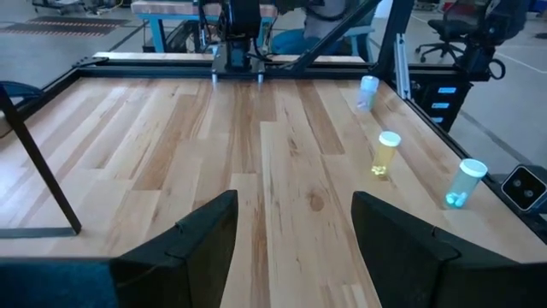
**Please indicate whether the gripper jaws are to the right or left of the pale bluish bottle near (472, 171) in the image.**
Left

**Hey, is the yellow bottle near (390, 139) at most 20 centimetres away from the gripper's fingertips if you measure in a straight line?**
No

